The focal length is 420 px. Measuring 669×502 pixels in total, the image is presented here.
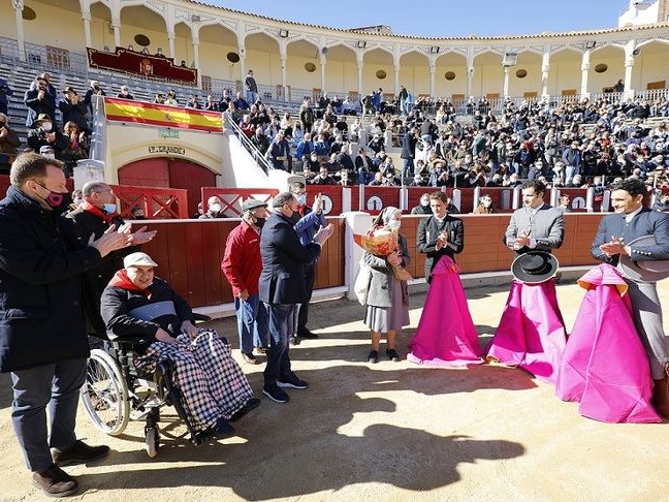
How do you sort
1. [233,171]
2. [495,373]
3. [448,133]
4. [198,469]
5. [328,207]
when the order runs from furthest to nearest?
[448,133], [233,171], [328,207], [495,373], [198,469]

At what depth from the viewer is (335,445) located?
111 inches

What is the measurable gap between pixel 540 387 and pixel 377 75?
3082cm

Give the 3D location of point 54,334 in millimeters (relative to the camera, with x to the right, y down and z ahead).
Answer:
(-1512, 448, 2203)

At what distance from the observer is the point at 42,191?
2.20m

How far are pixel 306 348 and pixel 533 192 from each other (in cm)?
284

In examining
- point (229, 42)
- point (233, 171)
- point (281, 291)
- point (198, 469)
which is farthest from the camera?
point (229, 42)

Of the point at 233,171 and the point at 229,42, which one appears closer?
the point at 233,171

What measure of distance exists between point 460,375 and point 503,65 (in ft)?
104

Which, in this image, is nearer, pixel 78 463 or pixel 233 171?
pixel 78 463

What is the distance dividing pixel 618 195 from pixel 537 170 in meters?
12.7

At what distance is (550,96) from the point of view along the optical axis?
96.9 feet

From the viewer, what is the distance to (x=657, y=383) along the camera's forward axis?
3212mm

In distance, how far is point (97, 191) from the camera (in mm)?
3310

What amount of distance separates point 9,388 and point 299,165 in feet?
35.7

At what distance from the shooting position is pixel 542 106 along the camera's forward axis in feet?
85.4

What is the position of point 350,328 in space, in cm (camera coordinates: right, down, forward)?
(20, 101, 542)

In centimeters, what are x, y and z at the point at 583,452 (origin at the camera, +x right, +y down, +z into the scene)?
(159, 129, 273)

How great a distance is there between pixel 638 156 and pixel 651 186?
10.5 ft

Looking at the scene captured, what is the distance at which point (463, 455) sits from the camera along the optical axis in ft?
8.91

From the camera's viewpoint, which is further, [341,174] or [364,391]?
[341,174]

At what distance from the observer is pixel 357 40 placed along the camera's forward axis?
2778cm

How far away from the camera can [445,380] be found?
3.85 m
